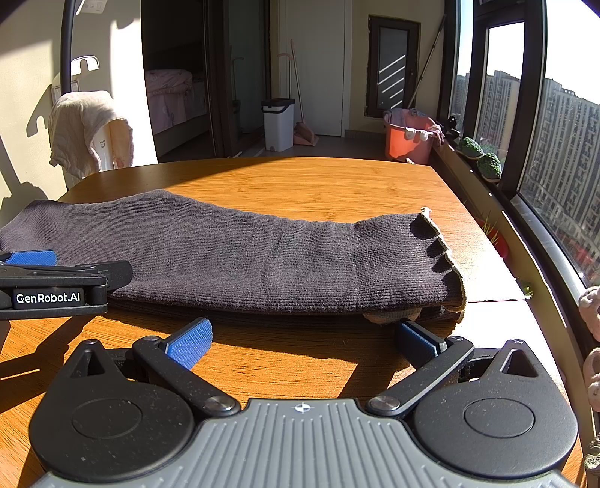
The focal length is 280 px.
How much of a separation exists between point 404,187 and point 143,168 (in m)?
0.386

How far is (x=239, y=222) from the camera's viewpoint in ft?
0.712

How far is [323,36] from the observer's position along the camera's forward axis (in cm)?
177.0

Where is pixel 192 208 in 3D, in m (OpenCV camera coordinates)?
(-0.098, -0.042, 0.233)

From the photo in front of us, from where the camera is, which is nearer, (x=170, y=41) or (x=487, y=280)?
(x=487, y=280)

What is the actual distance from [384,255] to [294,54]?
2.401m

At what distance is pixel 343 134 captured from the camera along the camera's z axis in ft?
7.523

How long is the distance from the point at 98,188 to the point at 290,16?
2.319 m

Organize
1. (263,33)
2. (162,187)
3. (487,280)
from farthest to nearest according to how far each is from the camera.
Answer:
(263,33) → (162,187) → (487,280)

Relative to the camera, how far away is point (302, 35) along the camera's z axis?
177.8cm

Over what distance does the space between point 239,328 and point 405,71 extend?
2.499 meters

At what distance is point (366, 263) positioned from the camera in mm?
167

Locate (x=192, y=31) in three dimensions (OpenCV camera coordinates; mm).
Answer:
(-713, -1441, 1257)

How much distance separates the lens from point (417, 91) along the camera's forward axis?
1943mm

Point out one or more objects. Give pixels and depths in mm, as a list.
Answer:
- round wooden table [319,184]: 311 mm

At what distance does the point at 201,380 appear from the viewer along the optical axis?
6.6 cm

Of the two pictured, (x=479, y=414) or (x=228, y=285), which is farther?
(x=228, y=285)

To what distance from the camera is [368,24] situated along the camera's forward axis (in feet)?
5.470
